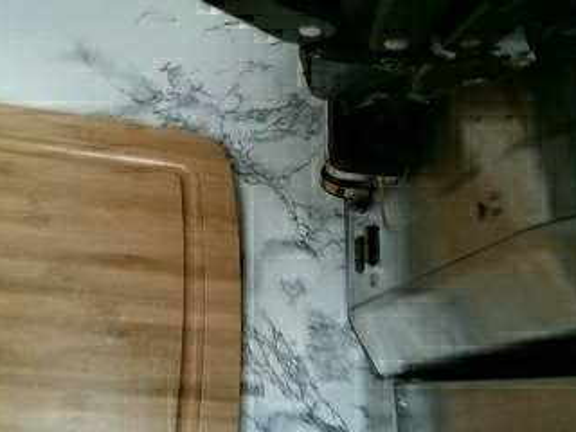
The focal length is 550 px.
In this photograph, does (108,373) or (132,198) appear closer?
(108,373)

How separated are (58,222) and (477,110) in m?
0.185

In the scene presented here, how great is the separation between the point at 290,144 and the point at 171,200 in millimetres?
76

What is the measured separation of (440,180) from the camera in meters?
0.171

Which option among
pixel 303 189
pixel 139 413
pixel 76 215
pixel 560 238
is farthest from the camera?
pixel 303 189

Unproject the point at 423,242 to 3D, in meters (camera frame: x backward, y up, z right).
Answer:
(-0.180, -0.008, 0.044)

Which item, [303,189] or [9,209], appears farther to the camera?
[303,189]

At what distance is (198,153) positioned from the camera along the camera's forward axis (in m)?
0.272

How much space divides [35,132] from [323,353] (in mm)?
173

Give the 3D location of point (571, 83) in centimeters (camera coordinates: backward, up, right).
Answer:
(-13.2, 3.1, 6.6)

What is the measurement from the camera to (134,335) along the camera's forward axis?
239 mm

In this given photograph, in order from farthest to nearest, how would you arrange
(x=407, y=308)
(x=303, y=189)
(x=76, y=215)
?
(x=303, y=189)
(x=76, y=215)
(x=407, y=308)

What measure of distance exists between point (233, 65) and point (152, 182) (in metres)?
0.090

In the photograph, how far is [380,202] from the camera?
0.722ft

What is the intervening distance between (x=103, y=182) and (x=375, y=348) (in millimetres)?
144

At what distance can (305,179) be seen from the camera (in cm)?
29.8

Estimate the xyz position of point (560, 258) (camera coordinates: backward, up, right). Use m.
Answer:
(-0.130, -0.010, 0.062)

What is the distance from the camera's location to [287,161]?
0.981ft

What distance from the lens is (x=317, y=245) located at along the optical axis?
0.941 feet

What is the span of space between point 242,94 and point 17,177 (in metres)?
0.123

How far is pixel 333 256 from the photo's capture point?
287 mm

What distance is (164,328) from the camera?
0.796ft

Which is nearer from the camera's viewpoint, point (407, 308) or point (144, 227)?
point (407, 308)
